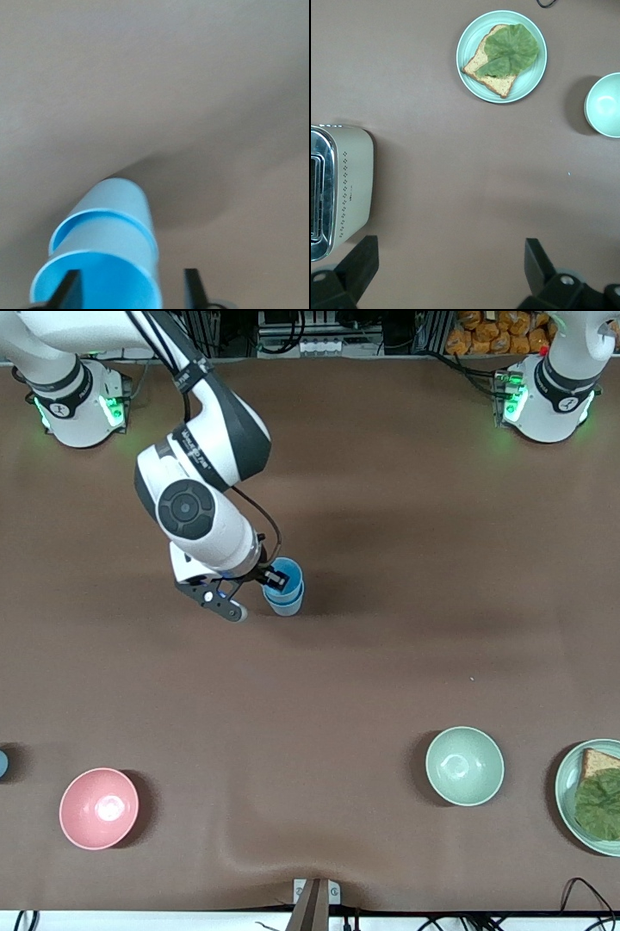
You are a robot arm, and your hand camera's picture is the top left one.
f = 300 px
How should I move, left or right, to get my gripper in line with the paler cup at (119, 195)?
left
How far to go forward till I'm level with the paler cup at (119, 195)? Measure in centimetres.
7 cm
